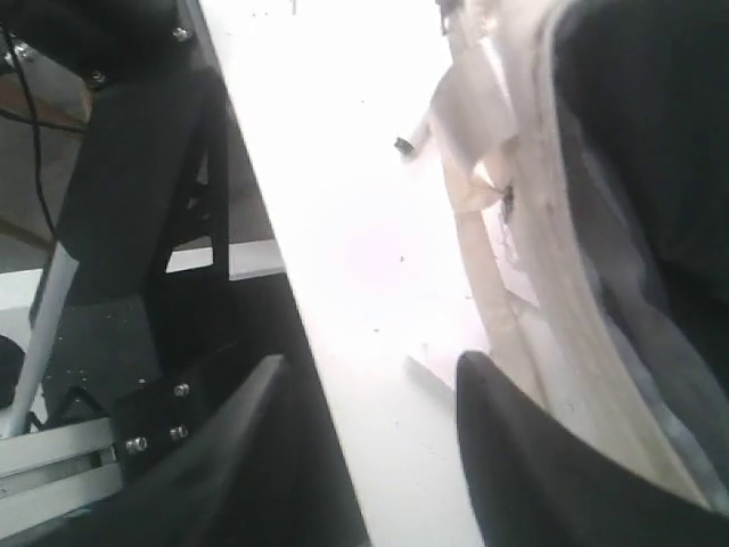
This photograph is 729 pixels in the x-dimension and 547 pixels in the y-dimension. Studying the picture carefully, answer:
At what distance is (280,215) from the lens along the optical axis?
15.35 inches

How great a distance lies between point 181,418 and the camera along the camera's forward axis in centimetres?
32.9

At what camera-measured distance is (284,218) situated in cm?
38.9

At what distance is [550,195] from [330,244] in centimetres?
22.1

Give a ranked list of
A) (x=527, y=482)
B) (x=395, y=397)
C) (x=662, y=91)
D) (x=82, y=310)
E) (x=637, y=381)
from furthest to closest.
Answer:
(x=82, y=310), (x=395, y=397), (x=662, y=91), (x=637, y=381), (x=527, y=482)

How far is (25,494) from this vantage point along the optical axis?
249 millimetres

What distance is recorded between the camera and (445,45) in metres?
0.38

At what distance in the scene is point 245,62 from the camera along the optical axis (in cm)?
42.0

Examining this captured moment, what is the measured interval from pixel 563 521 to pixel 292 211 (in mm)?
339

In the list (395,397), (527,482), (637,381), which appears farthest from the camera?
(395,397)

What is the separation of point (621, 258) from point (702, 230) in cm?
13.6

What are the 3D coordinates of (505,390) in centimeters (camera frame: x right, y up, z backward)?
(2.5, -2.4, -9.9)

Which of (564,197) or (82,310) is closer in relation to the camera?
(564,197)

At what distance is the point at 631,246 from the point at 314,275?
231 millimetres

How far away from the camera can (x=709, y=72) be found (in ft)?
0.81

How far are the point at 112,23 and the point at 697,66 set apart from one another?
35.6 centimetres

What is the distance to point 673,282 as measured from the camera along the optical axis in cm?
28.9

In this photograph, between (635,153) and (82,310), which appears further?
(82,310)

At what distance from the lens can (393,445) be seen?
342mm

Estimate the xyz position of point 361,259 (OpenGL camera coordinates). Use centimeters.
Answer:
(-0.1, -0.5, -36.8)

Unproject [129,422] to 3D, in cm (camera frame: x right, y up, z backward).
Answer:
(-13.1, -9.5, -31.8)

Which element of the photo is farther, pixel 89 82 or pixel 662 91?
pixel 89 82

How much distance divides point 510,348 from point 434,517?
0.354 ft
